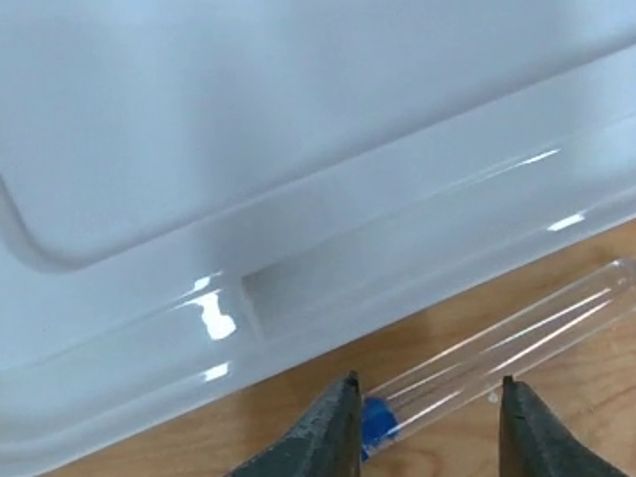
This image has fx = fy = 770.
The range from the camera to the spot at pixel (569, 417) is 176 mm.
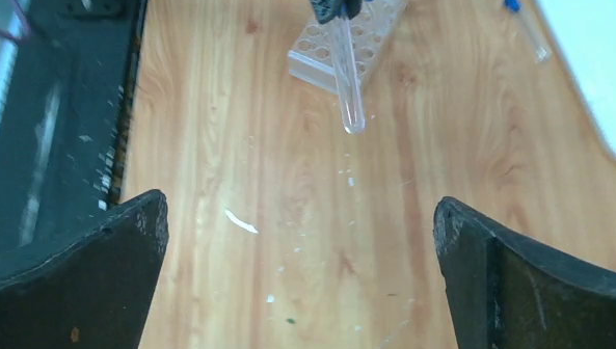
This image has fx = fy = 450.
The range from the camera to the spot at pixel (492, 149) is 421 mm.
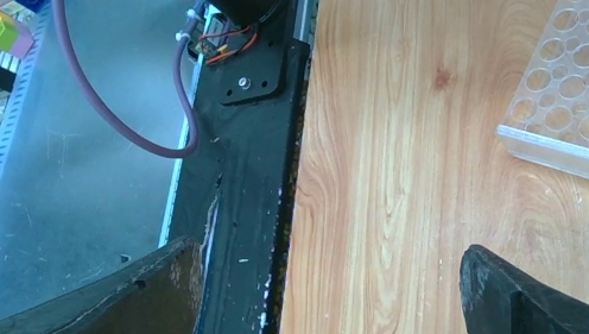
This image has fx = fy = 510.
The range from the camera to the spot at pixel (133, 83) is 579 mm.
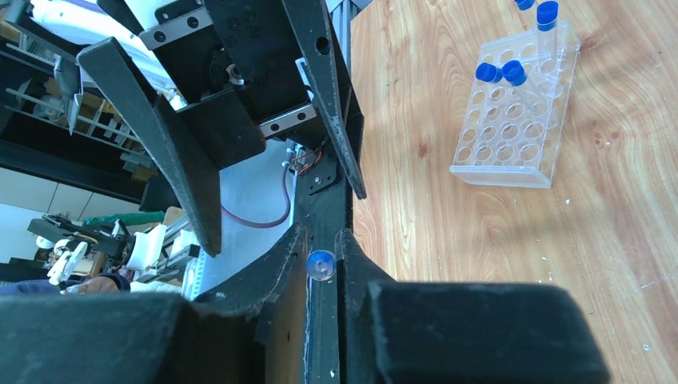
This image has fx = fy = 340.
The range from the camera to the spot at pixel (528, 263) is 270 mm.
